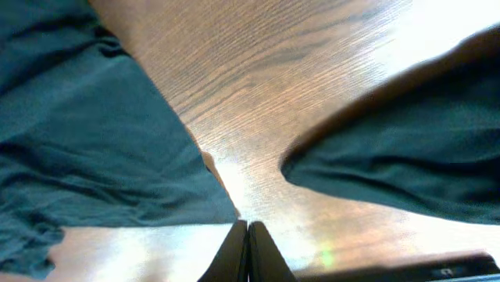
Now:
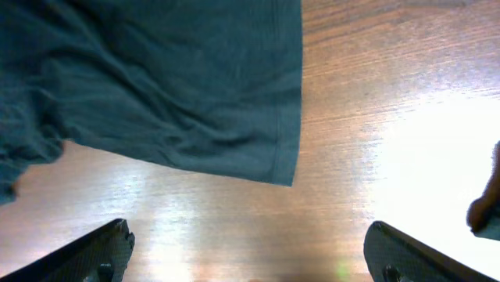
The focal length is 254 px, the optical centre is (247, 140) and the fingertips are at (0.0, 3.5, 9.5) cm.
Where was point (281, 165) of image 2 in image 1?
[221, 209]
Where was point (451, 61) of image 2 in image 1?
[318, 103]
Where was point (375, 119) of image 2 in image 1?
[276, 161]
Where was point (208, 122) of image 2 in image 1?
[148, 195]
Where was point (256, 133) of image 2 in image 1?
[187, 194]
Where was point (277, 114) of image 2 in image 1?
[192, 180]
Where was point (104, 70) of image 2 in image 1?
[47, 183]
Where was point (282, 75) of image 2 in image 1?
[179, 152]
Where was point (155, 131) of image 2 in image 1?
[115, 208]
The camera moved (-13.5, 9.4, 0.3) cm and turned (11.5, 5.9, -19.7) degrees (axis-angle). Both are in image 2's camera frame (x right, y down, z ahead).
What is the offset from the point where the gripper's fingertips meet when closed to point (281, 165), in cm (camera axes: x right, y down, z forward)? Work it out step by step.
Same point in image 1: (221, 209)
Lens distortion: small
With the camera's turn undone = (221, 209) rotated by (-11.5, -5.9, 19.7) degrees = (158, 250)
Disparity in x = 158 − 281 = -123 px
Pixels from centre = 158 − 247 = -89 px
Depth = (focal length × move right − pixels from centre × move ahead) / disparity = (254 × (-13.5) − (-89) × 0.3) / (-123) = (-3429 − (-26.7)) / (-123) = -3402.3 / (-123) = 27.7 cm
Right of the camera = (x − centre x) × depth / focal length = (281 − 247) × 27.7 / 254 = 3.7 cm
Down from the camera = (y − centre y) × depth / focal length = (165 − 140) × 27.7 / 254 = 2.7 cm
From the fingertips = (right, down, depth) − fingertips = (3.7, 2.7, 27.7) − (0.0, 3.5, 9.5) = (3.7, -0.8, 18.2) cm
Between the fingers? no
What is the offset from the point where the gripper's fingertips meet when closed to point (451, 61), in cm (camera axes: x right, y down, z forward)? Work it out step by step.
Same point in image 1: (318, 103)
Lens distortion: small
With the camera's turn undone = (318, 103) rotated by (-11.5, -5.9, 19.7) degrees = (290, 175)
Disparity in x = 290 − 451 = -161 px
Pixels from centre = 290 − 247 = 43 px
Depth = (focal length × move right − pixels from centre × move ahead) / disparity = (254 × (-13.5) − 43 × 0.3) / (-161) = (-3429 − 12.9) / (-161) = -3441.9 / (-161) = 21.4 cm
Right of the camera ≈ 17.4 cm
Down from the camera ≈ -6.7 cm
From the fingertips = (right, down, depth) − fingertips = (17.4, -6.7, 21.4) − (0.0, 3.5, 9.5) = (17.4, -10.2, 11.9) cm
Between the fingers? no
